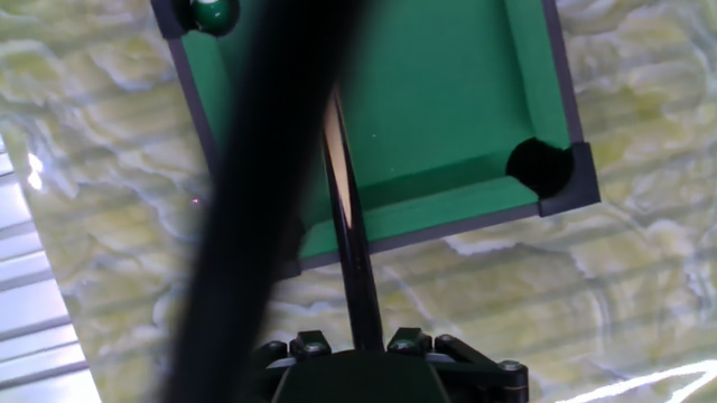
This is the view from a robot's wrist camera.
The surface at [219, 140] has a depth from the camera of 0.295 metres.
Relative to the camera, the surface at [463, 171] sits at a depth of 0.330 metres.
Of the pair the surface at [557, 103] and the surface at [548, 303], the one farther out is the surface at [548, 303].
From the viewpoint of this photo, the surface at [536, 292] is 0.401 metres away.
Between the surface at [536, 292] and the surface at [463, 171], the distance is 0.135 metres.
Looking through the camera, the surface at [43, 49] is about 0.366 metres away.
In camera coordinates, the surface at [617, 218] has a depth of 0.392 metres.
